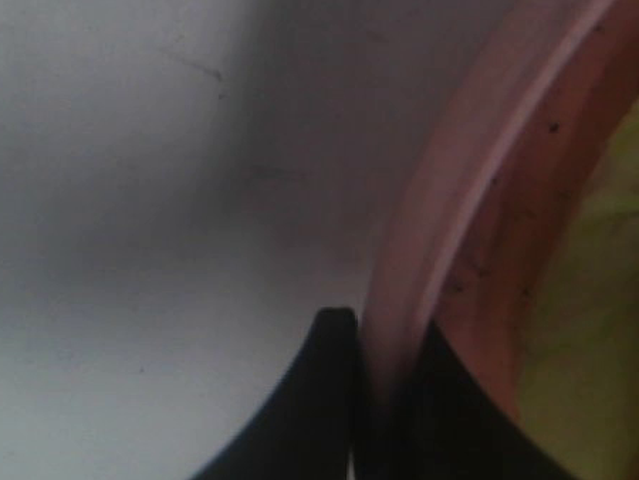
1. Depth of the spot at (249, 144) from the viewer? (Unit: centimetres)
13.6 centimetres
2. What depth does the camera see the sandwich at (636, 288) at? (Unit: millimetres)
114 millimetres
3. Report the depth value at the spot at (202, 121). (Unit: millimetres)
131 millimetres
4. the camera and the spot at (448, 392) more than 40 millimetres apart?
yes
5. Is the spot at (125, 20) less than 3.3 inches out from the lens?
no
